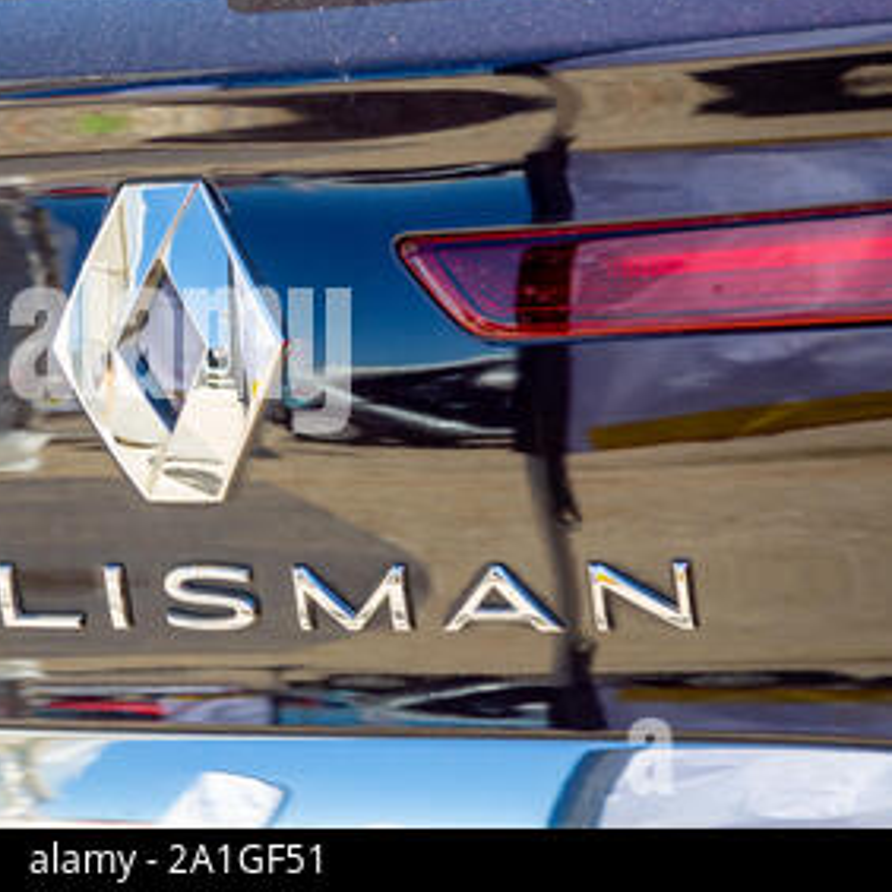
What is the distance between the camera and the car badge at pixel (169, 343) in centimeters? 90.4 cm.
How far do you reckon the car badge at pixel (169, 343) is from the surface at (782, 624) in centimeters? 28.1 cm.
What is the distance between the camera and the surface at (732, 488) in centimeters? 89.5 cm.
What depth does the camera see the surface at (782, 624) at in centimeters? 90.7 cm.
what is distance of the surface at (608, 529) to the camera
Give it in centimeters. 90.4 cm.
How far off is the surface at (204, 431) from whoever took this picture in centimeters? 91.0 cm.
